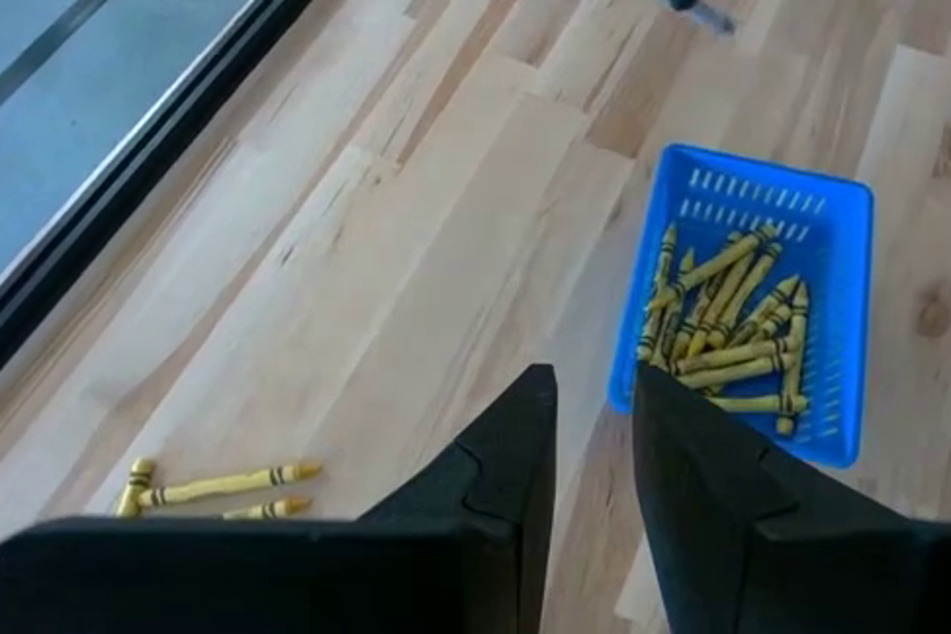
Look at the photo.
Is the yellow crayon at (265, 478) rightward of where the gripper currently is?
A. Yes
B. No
B
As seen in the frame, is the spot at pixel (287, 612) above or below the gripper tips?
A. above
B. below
B
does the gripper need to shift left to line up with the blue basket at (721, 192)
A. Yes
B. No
B
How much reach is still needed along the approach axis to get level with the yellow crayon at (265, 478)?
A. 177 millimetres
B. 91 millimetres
A
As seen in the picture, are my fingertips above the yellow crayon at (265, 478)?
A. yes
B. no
A
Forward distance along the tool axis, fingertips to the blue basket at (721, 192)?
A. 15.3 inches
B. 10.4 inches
B
